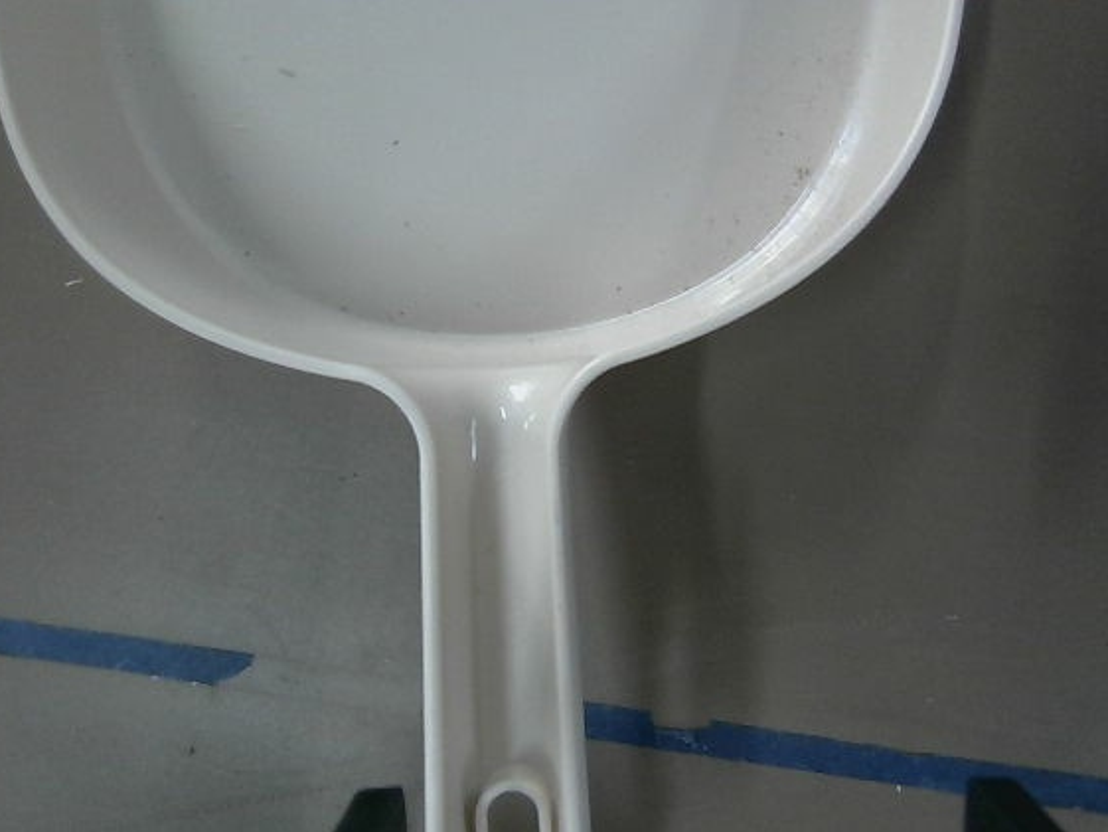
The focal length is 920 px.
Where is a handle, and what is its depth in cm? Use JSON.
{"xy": [502, 708], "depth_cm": 17.9}
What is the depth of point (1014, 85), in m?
0.245
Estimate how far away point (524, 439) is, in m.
0.185
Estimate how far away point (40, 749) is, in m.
0.255
